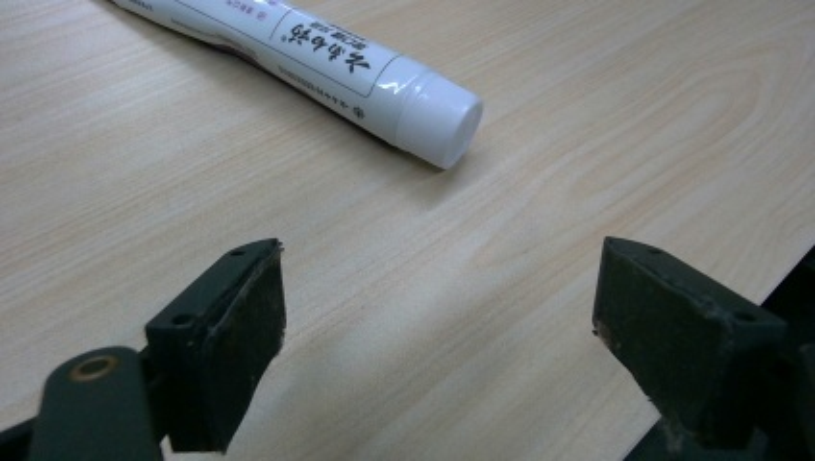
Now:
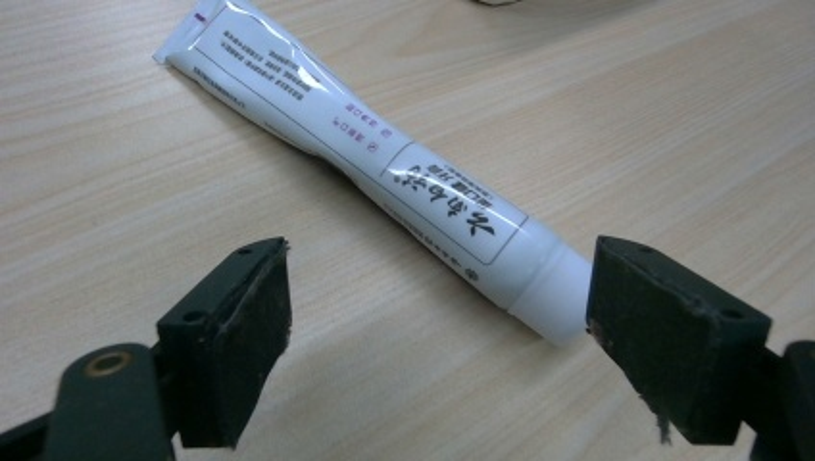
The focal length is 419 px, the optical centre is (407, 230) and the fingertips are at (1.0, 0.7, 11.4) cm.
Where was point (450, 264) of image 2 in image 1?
[340, 110]
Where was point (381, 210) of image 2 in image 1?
[281, 80]
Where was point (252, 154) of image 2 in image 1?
[166, 56]
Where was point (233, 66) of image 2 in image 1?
out of view
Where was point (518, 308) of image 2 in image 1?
[401, 136]
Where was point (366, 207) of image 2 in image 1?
[272, 85]
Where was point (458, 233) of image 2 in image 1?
[339, 73]
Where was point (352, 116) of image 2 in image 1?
out of view
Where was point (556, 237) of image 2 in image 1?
[427, 67]
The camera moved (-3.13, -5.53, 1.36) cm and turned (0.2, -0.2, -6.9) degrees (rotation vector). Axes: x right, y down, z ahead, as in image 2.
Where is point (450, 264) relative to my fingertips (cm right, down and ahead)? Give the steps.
Same point in image 1: (340, 110)
Lens distortion: small
Without the rotation = (340, 110) rotated by (-0.2, 0.2, 6.9) degrees = (356, 105)
Disparity in y = 105 − 264 = -159 px
Pixels from centre = 105 − 230 = -125 px
Depth = (focal length × move down − pixels from centre × move ahead) / disparity = (419 × (-5.53) − (-125) × 1.36) / (-159) = (-2317.07 − (-170)) / (-159) = -2147.07 / (-159) = 13.5 cm
Right of the camera = (x − centre x) × depth / focal length = (450 − 407) × 13.5 / 419 = 1.4 cm
Down from the camera = (y − centre y) × depth / focal length = (264 − 230) × 13.5 / 419 = 1.1 cm
From the fingertips = (right, down, depth) − fingertips = (1.4, 1.1, 13.5) − (1.0, 0.7, 11.4) = (0.4, 0.4, 2.1) cm
Between the fingers? no
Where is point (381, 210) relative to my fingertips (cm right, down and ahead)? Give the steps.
Same point in image 1: (281, 80)
Lens distortion: small
Without the rotation = (281, 80) rotated by (-0.2, 0.2, 6.9) degrees = (302, 68)
Disparity in y = 68 − 210 = -142 px
Pixels from centre = 68 − 230 = -162 px
Depth = (focal length × move down − pixels from centre × move ahead) / disparity = (419 × (-5.53) − (-162) × 1.36) / (-142) = (-2317.07 − (-220.32)) / (-142) = -2096.75 / (-142) = 14.8 cm
Right of the camera = (x − centre x) × depth / focal length = (381 − 407) × 14.8 / 419 = -0.9 cm
Down from the camera = (y − centre y) × depth / focal length = (210 − 230) × 14.8 / 419 = -0.7 cm
From the fingertips = (right, down, depth) − fingertips = (-0.9, -0.7, 14.8) − (1.0, 0.7, 11.4) = (-1.9, -1.4, 3.4) cm
Between the fingers? no
